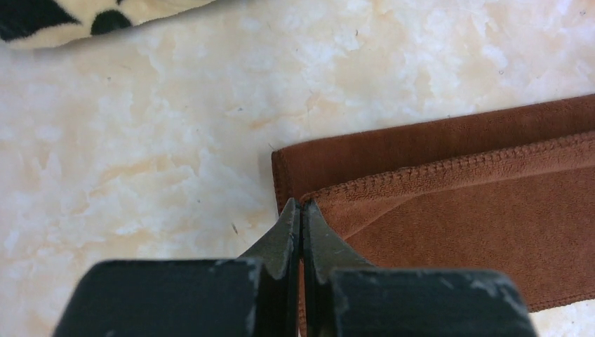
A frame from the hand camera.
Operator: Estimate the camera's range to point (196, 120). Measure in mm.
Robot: Roughly 232 mm from the viewpoint.
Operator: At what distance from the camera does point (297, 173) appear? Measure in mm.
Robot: Maybe 227 mm.
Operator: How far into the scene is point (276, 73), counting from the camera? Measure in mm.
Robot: About 241 mm.
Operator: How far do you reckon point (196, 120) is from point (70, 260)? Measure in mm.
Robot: About 133 mm apart.
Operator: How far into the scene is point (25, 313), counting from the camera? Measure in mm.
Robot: 207 mm.
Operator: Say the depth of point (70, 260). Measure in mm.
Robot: Roughly 213 mm from the viewpoint.
